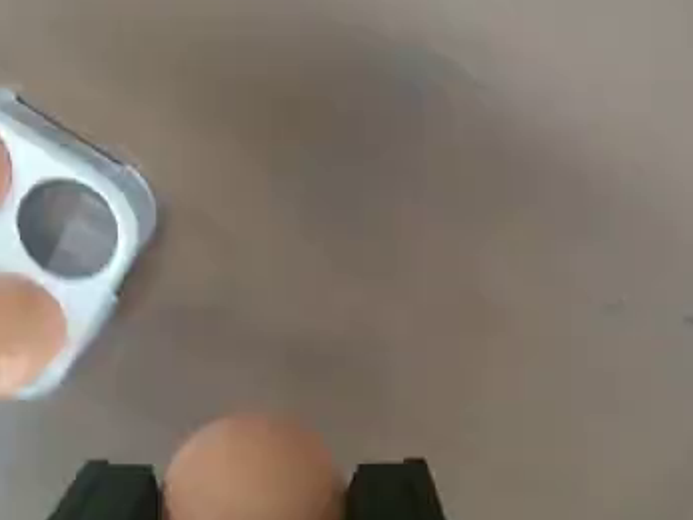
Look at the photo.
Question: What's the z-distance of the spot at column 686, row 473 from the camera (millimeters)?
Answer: about 340 millimeters

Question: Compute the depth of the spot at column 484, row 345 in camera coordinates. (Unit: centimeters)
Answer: about 32.6 centimeters

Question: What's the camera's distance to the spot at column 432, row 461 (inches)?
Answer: about 13.6 inches

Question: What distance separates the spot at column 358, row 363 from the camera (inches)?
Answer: about 13.1 inches

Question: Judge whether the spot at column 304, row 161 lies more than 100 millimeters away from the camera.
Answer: yes

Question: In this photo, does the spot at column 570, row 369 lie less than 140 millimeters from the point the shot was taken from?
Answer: no

